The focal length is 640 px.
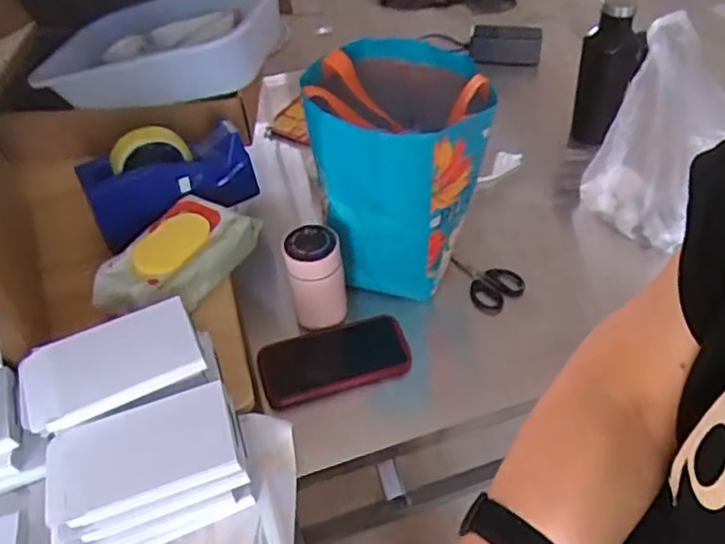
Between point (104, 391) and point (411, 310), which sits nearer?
point (104, 391)

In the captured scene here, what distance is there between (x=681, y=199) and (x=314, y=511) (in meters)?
0.648

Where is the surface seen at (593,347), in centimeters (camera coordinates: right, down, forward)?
(13.8, 4.5, 37.8)

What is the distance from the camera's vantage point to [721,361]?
0.279 m

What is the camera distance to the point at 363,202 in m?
0.735

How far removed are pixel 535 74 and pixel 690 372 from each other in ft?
3.406

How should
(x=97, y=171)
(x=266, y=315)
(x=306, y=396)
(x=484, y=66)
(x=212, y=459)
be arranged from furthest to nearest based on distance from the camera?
(x=484, y=66), (x=266, y=315), (x=97, y=171), (x=306, y=396), (x=212, y=459)

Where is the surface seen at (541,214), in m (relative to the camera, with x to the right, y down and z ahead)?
(0.280, -0.090, 0.995)

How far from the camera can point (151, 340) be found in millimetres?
629

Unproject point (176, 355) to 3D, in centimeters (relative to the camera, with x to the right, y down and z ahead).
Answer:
(-17.5, 7.9, 62.1)

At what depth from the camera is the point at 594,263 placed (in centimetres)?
85.2

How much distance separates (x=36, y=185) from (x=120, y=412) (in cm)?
52.4

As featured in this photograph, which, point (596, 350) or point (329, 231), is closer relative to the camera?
point (596, 350)

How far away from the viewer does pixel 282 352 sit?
2.507 ft

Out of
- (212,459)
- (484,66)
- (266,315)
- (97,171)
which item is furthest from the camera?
(484,66)

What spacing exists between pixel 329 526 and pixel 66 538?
41.5 centimetres

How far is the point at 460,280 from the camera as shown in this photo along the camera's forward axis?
33.72 inches

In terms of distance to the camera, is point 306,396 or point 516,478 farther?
point 306,396

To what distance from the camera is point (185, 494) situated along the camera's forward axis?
21.95 inches

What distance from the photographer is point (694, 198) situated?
1.013 feet

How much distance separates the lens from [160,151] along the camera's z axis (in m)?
0.817

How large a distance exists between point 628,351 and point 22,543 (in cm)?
53.2

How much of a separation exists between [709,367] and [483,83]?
0.504 m
